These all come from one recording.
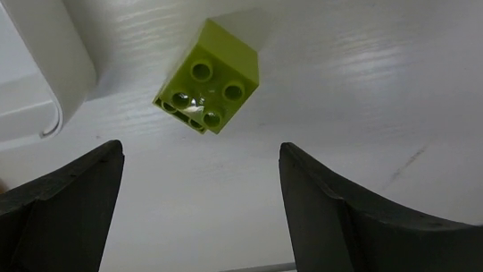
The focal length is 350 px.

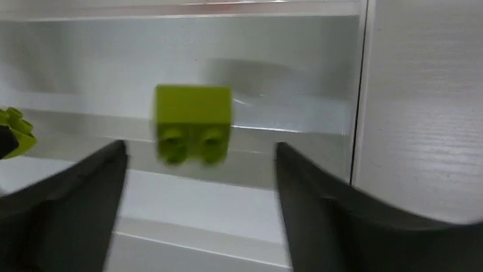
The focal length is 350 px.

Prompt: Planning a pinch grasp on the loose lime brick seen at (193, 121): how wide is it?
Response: 1.1 in

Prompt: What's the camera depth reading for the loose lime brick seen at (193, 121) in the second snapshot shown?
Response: 5.4 in

